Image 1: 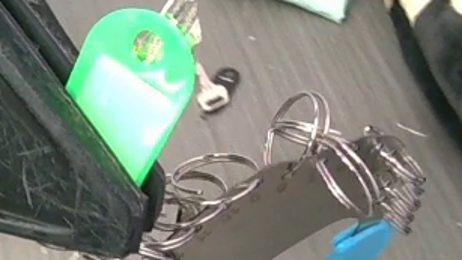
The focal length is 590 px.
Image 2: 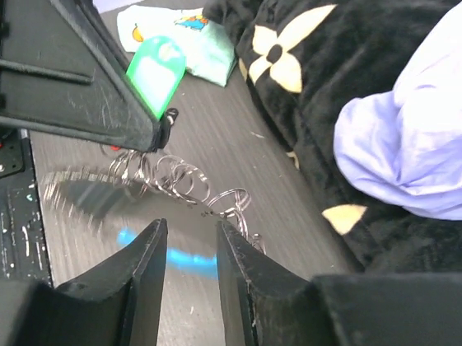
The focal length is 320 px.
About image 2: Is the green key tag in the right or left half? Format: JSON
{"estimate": "left"}
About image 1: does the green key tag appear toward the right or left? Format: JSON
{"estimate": "left"}
